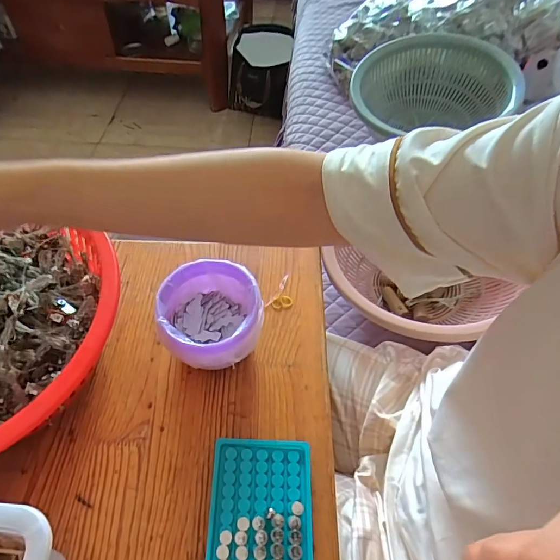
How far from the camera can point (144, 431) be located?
42.2 centimetres

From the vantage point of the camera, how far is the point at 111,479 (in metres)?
0.39

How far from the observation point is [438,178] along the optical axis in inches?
9.79

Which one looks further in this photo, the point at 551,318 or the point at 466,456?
the point at 466,456

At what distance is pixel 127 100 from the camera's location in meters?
1.68

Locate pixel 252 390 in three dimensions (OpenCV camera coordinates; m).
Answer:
(-0.033, 0.127, 0.458)

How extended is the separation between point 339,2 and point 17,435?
1.36 metres

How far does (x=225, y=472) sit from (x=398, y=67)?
31.51 inches

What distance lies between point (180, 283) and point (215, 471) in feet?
0.66

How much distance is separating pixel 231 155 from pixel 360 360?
0.33 m

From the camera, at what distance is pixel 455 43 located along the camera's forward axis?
79.8 cm

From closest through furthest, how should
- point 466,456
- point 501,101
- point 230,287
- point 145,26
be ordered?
1. point 466,456
2. point 230,287
3. point 501,101
4. point 145,26

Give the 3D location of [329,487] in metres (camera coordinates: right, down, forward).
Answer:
(0.048, 0.209, 0.404)

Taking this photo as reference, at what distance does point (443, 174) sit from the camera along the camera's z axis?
24.8 cm

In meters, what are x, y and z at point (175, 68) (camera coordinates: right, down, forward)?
(-0.413, -0.821, 1.595)

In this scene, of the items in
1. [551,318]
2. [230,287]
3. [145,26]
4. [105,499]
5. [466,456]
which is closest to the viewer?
[551,318]

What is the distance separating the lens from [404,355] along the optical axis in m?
0.56

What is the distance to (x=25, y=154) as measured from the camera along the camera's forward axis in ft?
4.97

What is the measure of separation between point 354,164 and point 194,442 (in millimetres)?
317

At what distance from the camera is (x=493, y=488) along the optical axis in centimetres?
29.5

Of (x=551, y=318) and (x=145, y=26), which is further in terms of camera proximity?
(x=145, y=26)

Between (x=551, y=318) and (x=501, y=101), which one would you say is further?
(x=501, y=101)

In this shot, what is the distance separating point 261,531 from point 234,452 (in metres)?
0.07
